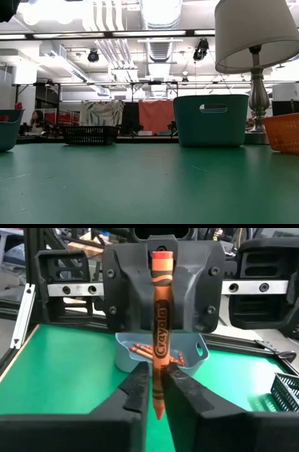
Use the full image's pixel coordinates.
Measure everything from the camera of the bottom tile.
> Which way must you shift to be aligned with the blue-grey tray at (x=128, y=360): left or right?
left
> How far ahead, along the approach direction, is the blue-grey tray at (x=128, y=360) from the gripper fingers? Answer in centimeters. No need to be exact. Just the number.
27
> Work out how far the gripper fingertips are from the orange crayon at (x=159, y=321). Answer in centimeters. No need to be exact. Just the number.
3
